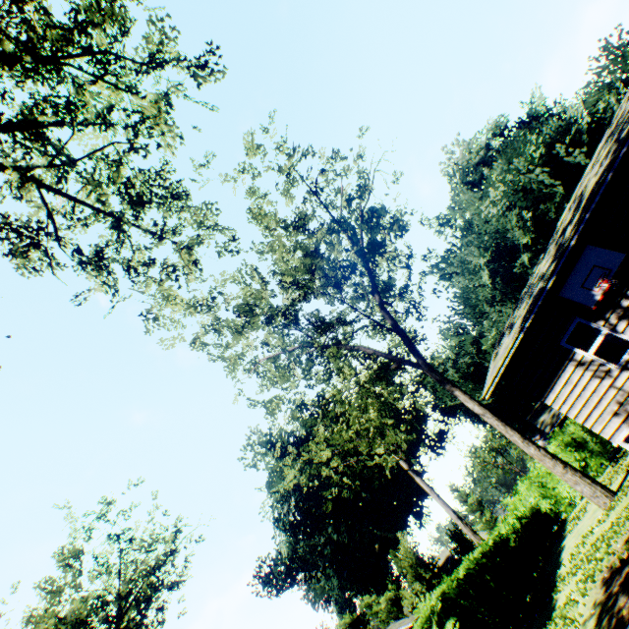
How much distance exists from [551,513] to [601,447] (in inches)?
227

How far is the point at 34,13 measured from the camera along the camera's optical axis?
9500mm

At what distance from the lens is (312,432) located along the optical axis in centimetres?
4544

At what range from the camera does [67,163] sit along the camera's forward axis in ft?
26.1

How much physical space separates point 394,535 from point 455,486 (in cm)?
4476

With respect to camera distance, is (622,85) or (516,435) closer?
(516,435)

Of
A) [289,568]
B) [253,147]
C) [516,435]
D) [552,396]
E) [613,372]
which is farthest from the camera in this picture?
[289,568]

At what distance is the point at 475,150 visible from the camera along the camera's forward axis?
1475 inches

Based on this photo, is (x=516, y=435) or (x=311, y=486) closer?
(x=516, y=435)

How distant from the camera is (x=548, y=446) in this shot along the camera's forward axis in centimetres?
2247

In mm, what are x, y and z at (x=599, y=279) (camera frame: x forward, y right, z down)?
(9438, 8538, -1047)

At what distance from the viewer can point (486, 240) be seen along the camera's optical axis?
28.6 metres

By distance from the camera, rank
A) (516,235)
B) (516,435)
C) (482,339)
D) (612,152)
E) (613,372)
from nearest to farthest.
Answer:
(612,152)
(613,372)
(516,435)
(516,235)
(482,339)

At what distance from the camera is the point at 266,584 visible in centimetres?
3834

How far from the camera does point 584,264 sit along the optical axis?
9.67 meters

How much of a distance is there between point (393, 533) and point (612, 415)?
3822 centimetres

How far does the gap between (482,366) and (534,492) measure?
3231 centimetres

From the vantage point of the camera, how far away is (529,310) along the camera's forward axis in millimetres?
10312

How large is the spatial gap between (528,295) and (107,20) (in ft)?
62.0

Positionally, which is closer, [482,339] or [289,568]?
[289,568]

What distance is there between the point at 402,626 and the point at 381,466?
2305cm

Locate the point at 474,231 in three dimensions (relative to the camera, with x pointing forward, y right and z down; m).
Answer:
(39.56, 20.09, -10.45)

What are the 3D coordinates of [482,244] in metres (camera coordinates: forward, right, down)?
(30.33, 16.16, -6.78)
